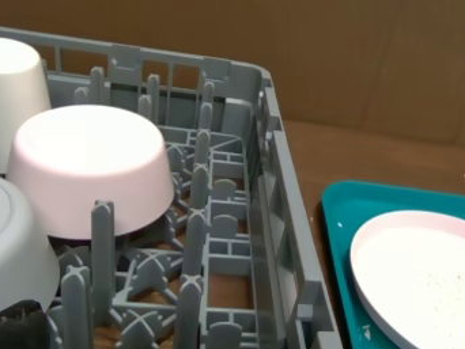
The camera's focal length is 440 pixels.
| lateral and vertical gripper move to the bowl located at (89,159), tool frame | 108 millimetres to the left and 45 millimetres down |
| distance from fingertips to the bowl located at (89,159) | 217 millimetres |
